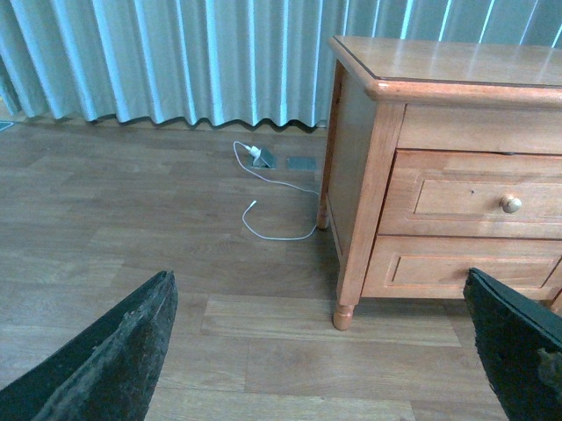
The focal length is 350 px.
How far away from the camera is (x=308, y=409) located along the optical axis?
1.956 feet

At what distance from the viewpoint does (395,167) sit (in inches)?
19.23

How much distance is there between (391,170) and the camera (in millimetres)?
496

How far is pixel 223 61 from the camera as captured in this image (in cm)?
150.1

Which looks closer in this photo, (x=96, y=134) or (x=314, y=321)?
(x=314, y=321)

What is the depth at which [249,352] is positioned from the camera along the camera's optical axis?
68.4 cm

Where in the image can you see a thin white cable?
(281, 239)

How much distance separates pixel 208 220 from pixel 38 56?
3.737 ft

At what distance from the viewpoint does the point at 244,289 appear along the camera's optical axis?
822mm

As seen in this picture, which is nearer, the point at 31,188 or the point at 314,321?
the point at 314,321

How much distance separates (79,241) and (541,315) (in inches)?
41.96

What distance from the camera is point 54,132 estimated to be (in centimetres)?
158.0

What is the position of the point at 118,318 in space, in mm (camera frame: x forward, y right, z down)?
(75, -35, 22)

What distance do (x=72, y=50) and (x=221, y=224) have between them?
1078mm

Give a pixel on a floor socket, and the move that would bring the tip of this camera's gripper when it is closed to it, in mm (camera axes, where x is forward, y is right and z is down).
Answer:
(264,158), offset (1288, -74, -245)

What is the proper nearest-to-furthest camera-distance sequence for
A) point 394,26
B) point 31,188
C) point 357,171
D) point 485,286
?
point 485,286, point 357,171, point 31,188, point 394,26

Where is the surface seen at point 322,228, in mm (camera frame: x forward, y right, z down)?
(1017, 121, 37)

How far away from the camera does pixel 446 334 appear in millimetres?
725

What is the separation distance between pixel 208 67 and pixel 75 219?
33.02 inches
